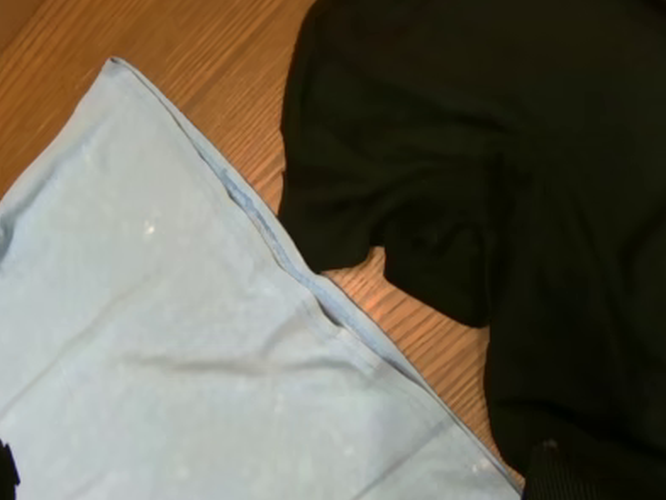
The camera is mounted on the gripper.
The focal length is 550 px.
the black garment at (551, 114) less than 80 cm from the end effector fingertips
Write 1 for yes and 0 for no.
1
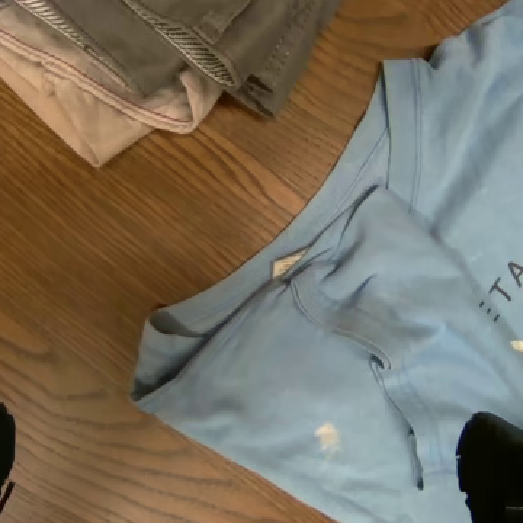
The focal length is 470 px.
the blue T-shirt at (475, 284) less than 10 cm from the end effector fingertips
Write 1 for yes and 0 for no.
0
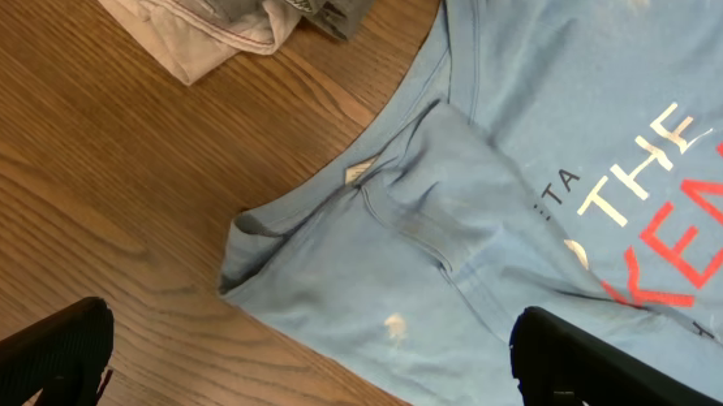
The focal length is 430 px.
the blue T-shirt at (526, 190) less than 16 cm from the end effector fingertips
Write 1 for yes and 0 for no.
0
